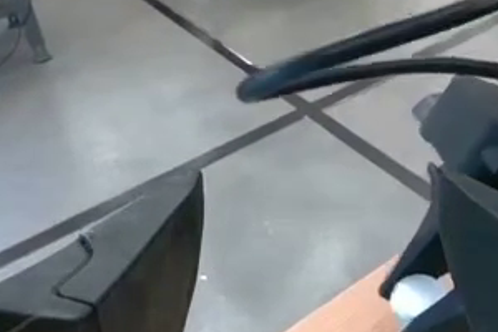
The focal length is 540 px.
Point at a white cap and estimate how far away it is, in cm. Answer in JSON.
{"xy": [420, 291], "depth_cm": 28.1}
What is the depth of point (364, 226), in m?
1.715
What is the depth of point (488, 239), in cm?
8.5
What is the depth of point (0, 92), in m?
2.544
